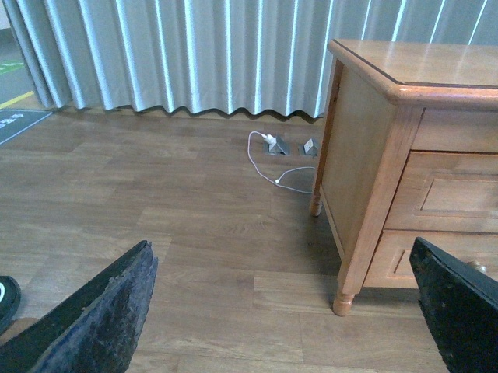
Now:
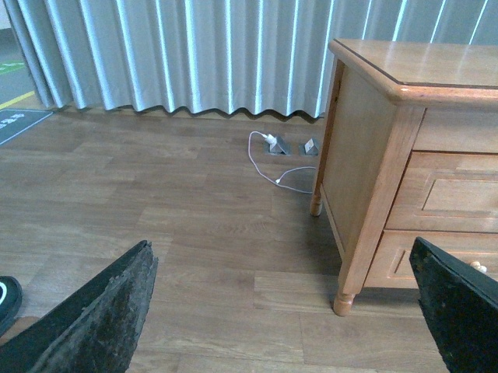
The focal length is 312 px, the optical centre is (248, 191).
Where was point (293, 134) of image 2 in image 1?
[293, 134]
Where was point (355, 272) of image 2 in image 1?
[355, 272]
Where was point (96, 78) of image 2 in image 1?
[96, 78]
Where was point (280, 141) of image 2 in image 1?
[280, 141]
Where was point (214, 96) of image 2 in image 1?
[213, 96]
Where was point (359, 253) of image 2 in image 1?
[358, 253]
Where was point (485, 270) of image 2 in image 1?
[484, 270]
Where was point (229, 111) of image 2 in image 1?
[228, 111]
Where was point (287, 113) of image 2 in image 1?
[286, 113]
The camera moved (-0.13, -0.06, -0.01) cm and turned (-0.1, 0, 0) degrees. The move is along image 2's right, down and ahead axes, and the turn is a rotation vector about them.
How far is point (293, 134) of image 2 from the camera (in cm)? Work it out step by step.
In image 1: (293, 134)
Lens distortion: small
With the camera's turn undone = (293, 134) rotated by (0.1, 0, 0) degrees = (293, 133)
Shift in y = 133 - 134 = -1 px, too small to triangulate
Depth by eye ≈ 153.7 cm
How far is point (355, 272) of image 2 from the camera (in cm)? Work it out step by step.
In image 1: (355, 272)
Lens distortion: small
With the camera's turn undone = (355, 272) rotated by (0.1, 0, 0) degrees = (355, 271)
Shift in y = 271 - 272 = -1 px, too small to triangulate
Depth by eye ≈ 59.3 cm
